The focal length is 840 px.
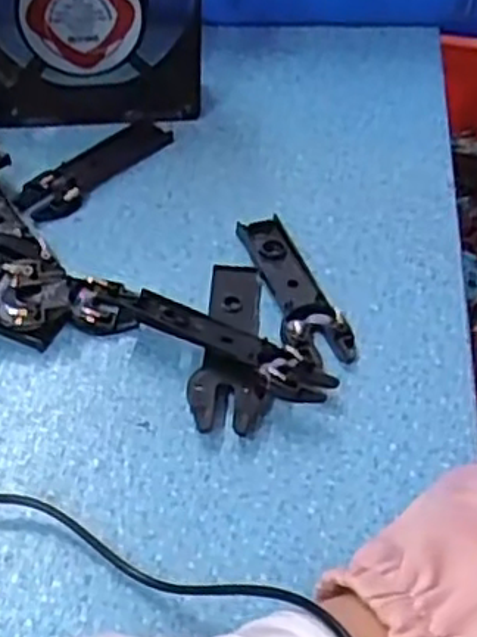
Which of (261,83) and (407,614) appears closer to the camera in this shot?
(407,614)

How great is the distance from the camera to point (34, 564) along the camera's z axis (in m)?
0.288

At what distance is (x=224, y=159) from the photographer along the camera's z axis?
1.491ft

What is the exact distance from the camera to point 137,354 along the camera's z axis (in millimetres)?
359

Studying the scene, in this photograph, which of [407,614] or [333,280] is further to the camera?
[333,280]

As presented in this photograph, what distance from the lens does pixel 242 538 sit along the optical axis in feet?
0.983

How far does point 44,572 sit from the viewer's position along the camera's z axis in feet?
0.937

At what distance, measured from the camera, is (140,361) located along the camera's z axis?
1.166 feet

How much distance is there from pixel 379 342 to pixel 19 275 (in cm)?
15.7

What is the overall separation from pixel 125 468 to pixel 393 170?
0.224m

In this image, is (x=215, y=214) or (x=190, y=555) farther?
(x=215, y=214)

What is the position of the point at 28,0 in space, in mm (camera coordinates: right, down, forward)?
(-102, -152, 420)

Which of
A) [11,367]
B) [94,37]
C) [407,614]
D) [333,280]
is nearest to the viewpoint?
[407,614]

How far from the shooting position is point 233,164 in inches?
17.81

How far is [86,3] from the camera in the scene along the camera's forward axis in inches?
16.80

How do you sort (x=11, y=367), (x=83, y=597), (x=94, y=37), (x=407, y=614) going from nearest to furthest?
(x=407, y=614) < (x=83, y=597) < (x=11, y=367) < (x=94, y=37)

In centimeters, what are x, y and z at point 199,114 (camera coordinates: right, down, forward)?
(-2.2, -11.0, 47.7)

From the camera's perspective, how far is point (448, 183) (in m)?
0.443

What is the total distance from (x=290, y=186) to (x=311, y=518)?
19.4 centimetres

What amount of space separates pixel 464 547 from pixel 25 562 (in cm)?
14.9

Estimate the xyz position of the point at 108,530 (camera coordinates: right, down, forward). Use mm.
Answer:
(-48, 77, 300)

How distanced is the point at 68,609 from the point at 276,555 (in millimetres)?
76

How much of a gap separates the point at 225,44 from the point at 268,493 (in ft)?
1.051
